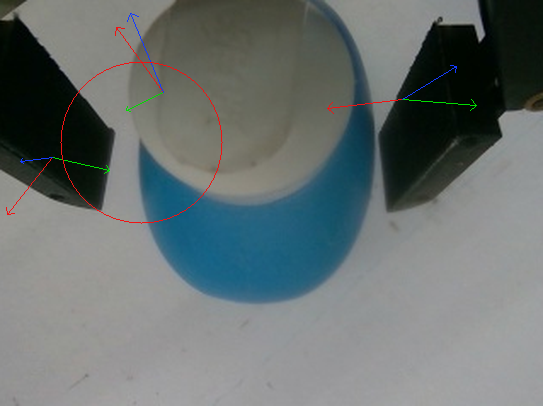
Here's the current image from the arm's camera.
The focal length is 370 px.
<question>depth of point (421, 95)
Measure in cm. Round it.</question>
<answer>It's 8 cm away.</answer>
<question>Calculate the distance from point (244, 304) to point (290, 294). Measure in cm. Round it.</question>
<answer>roughly 3 cm</answer>
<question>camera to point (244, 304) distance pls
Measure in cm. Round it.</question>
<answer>Looks like 23 cm.</answer>
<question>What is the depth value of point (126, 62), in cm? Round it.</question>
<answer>That's 26 cm.</answer>
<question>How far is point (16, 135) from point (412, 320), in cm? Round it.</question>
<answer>Best guess: 22 cm.</answer>
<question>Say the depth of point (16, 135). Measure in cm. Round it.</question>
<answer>Estimated at 7 cm.</answer>
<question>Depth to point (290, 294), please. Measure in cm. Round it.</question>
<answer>Close to 23 cm.</answer>
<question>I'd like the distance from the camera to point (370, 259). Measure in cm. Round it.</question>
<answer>About 23 cm from the camera.</answer>
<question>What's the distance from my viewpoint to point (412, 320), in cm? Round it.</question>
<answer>About 23 cm from the camera.</answer>
